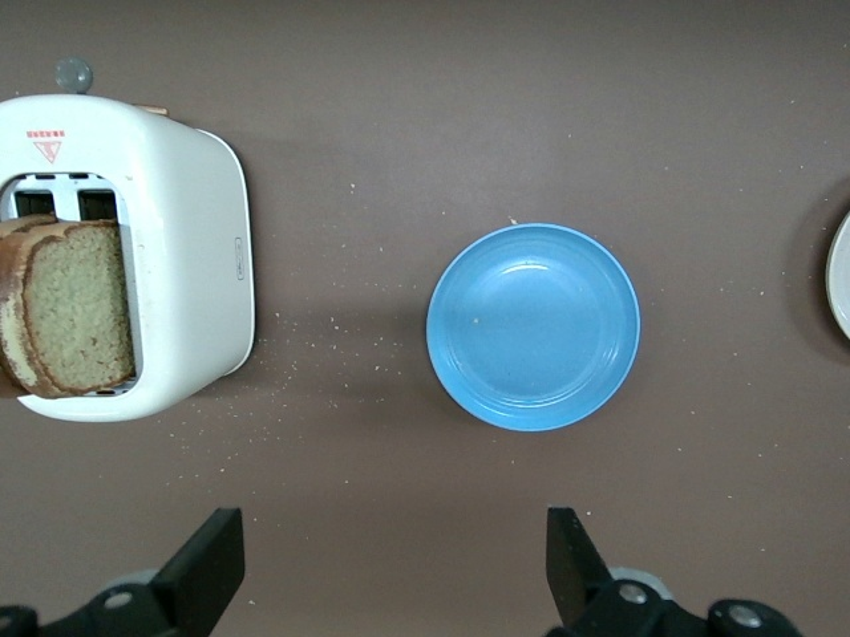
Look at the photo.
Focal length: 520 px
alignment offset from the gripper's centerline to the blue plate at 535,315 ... Right by 0.112 m; up by 0.042 m.
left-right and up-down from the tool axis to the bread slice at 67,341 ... Left by 0.206 m; up by 0.040 m.
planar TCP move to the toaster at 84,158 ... Left by 0.211 m; up by 0.154 m.
